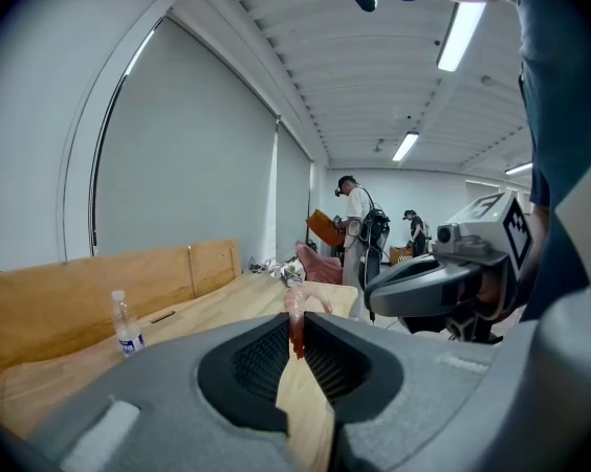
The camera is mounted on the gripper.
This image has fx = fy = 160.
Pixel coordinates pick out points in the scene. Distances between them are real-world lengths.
How far is it from the point at (232,171) over to the point at (324,321)? Reply in plain English.
Just about 1488 mm.
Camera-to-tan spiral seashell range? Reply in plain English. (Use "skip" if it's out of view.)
skip
